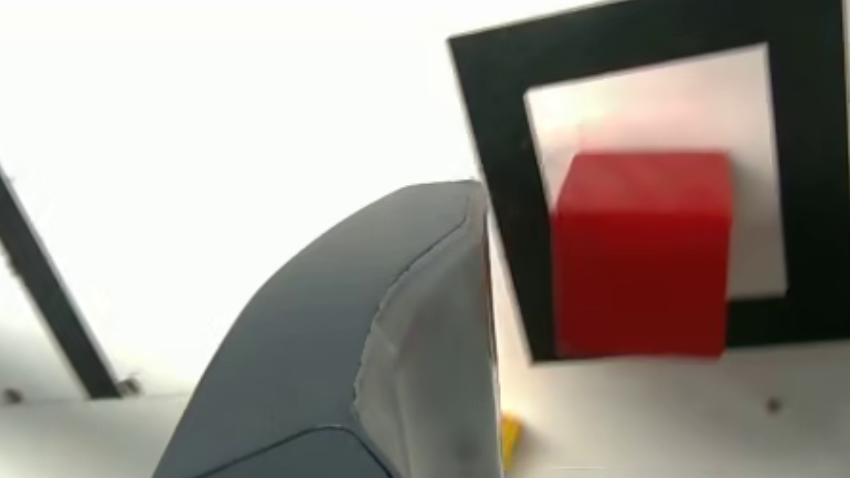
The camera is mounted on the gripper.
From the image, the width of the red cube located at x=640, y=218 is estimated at 39 mm.
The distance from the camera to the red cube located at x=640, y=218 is 168 mm.
